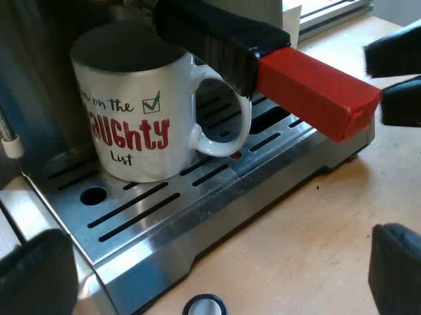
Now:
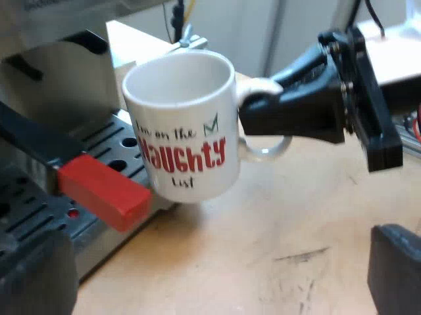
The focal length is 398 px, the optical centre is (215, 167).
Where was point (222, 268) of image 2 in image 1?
hidden
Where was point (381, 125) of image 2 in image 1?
out of view
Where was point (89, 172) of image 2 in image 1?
[299, 65]
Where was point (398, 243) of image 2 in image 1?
on the gripper
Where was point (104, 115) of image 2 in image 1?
hidden
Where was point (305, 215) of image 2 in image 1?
out of view
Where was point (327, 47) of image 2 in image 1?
out of view
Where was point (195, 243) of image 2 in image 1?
[366, 209]
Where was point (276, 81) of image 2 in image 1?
out of view
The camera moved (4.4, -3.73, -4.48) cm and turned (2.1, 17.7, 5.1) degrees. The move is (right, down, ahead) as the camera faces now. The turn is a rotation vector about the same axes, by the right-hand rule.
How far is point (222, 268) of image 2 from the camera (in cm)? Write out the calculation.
Same point in image 1: hidden, so can't triangulate
Depth ≈ 40.2 cm
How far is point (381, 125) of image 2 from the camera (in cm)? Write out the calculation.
Same point in image 1: out of view, so can't triangulate
Depth ≈ 22.8 cm
